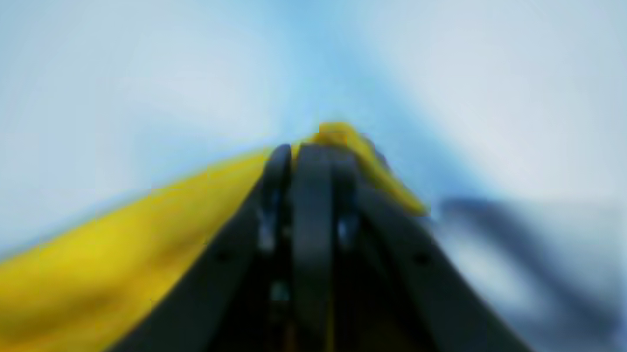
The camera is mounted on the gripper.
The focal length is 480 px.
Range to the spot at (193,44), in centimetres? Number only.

13.7

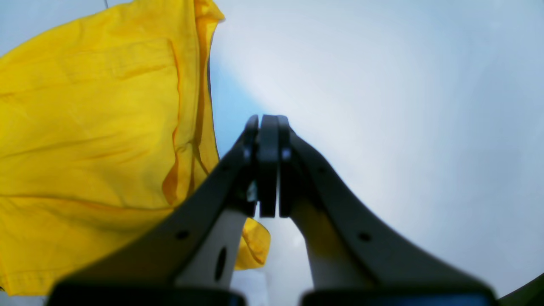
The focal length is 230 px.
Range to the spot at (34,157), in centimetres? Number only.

19.5

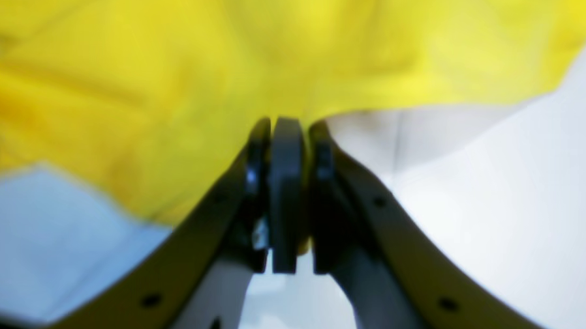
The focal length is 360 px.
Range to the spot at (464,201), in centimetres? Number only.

20.9

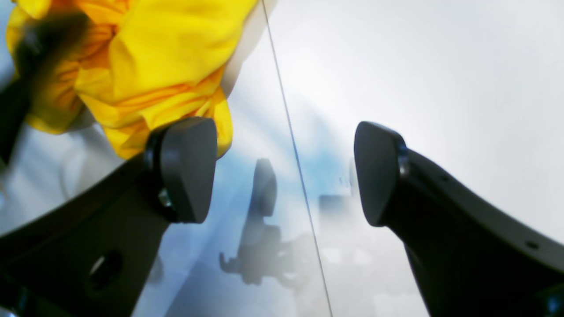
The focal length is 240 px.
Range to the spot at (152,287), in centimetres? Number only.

22.6

